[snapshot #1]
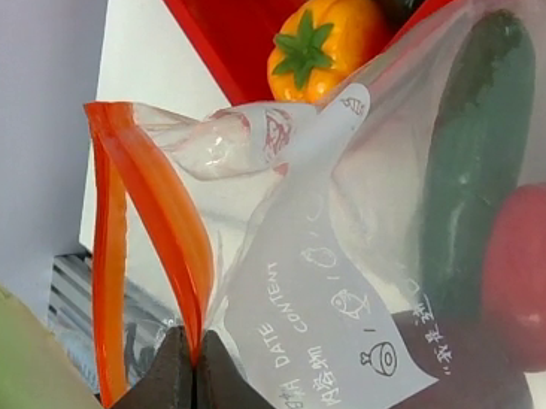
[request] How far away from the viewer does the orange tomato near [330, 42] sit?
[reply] 0.355 meters.
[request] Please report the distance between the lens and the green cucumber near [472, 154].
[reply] 0.309 meters.
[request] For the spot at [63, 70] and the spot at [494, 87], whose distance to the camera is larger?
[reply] The spot at [63, 70].
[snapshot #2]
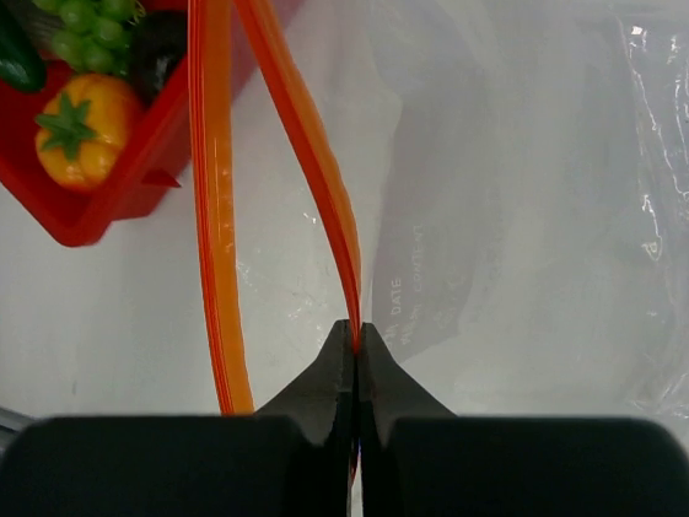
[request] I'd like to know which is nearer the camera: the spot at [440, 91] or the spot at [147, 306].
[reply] The spot at [440, 91].
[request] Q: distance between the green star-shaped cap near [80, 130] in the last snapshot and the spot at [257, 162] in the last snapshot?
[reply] 0.112 meters.
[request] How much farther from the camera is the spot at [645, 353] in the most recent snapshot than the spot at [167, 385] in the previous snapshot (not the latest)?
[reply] 0.191 meters.
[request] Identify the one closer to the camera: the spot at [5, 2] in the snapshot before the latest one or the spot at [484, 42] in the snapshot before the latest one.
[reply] The spot at [484, 42] in the snapshot before the latest one.
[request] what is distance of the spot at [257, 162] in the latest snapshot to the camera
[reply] 0.351 meters.
